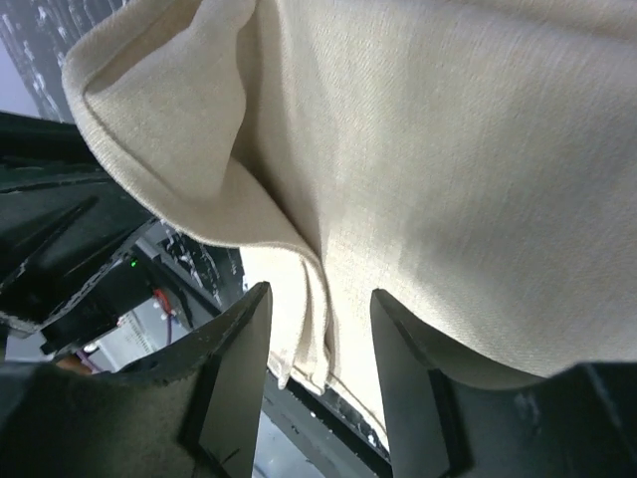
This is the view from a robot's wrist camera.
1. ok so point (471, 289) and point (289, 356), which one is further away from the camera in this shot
Point (289, 356).
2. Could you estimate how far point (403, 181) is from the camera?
Approximately 5.5 inches.
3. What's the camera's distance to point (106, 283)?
Approximately 19.1 inches.
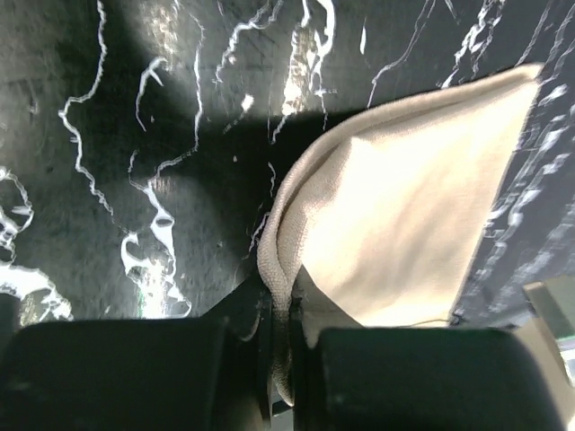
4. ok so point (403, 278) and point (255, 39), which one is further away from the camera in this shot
Point (403, 278).
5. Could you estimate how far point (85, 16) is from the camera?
Approximately 4.2 inches.
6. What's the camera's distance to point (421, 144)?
Approximately 7.7 inches.
